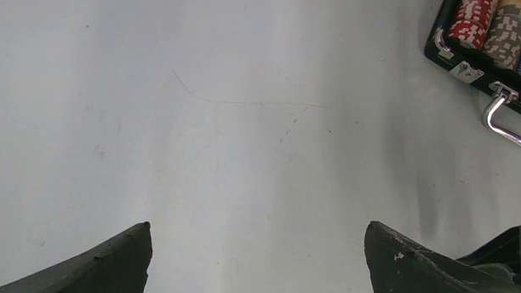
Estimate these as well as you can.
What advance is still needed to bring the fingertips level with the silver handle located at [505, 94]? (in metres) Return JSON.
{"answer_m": 0.249}
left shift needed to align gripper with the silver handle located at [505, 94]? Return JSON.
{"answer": false}
